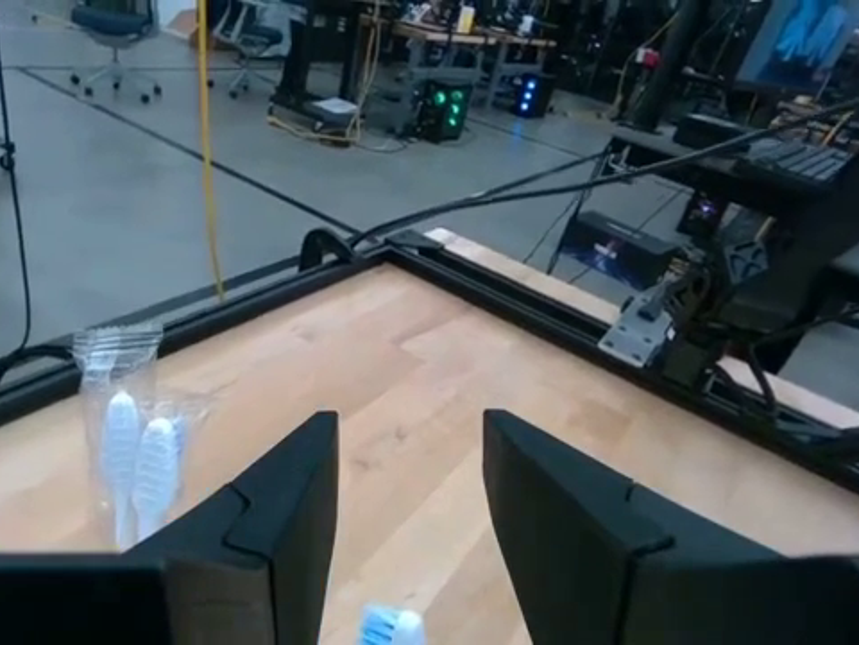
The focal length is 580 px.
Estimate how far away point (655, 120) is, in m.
1.155
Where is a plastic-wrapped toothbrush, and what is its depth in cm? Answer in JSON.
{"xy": [156, 466], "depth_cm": 17.3}
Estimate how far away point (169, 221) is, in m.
2.750
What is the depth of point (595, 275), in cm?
308.8
